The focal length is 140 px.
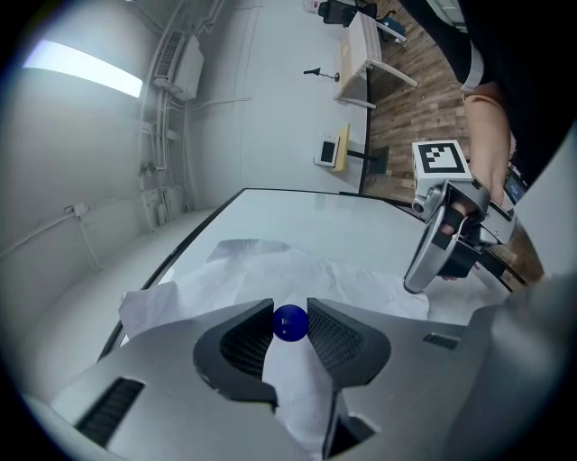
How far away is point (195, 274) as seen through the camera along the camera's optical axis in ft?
0.560

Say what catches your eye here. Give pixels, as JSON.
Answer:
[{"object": "round blue magnet", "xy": [288, 323]}]

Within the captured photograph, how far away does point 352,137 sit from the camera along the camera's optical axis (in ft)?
6.061

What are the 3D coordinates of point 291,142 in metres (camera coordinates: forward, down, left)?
(1.873, -1.367, -0.050)

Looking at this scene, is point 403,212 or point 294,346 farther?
point 403,212

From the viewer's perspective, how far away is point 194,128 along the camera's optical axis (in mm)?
1621

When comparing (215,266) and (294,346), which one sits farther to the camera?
(215,266)

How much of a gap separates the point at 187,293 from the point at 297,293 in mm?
143

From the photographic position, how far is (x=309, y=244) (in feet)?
0.899

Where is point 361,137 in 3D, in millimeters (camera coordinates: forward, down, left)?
(1846, -1575, -1211)

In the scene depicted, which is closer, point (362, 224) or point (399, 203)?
point (362, 224)

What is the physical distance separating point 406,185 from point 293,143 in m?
1.671

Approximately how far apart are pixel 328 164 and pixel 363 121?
1.147 metres

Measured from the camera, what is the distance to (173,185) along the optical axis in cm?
162.8

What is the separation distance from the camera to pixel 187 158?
179.6 centimetres

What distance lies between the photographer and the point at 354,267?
0.215 m

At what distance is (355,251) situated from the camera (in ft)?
0.854

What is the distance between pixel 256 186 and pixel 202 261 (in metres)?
2.104
